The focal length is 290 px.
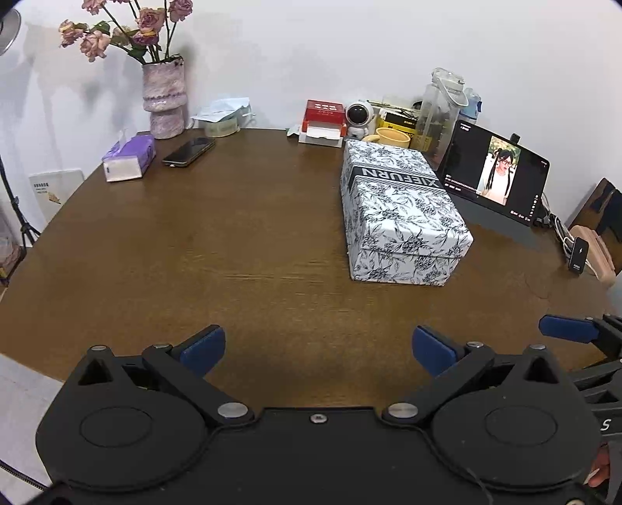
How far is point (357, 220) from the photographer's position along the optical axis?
0.389 metres

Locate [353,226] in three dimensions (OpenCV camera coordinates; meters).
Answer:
(0.049, -0.044, 0.411)

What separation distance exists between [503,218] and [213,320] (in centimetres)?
67.6

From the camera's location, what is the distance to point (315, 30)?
0.594 metres

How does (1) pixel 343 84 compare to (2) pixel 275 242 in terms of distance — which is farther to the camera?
(1) pixel 343 84

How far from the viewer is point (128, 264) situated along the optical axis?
37.4 cm

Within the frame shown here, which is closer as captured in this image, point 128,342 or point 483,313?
point 128,342

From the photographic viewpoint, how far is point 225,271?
1.287 feet

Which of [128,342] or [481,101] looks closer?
[128,342]

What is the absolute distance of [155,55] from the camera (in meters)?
0.505

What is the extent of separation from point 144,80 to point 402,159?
66.5 cm

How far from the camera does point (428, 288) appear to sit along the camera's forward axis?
0.423 metres

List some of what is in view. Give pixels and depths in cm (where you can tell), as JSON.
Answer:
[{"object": "brown round table", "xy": [218, 249], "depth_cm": 42.2}, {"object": "black phone", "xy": [189, 152], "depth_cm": 61.8}, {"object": "yellow mug", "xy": [393, 138], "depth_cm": 71.0}, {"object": "stand", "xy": [496, 177], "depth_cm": 59.7}, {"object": "charger", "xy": [579, 255]}, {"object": "purple tissue pack", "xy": [128, 158], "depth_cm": 49.2}]

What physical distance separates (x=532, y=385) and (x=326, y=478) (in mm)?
59

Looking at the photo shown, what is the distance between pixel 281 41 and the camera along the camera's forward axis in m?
0.612

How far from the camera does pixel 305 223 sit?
490 millimetres

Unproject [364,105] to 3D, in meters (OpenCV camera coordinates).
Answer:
(0.123, -0.406, 0.696)

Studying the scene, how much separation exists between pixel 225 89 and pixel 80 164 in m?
0.644
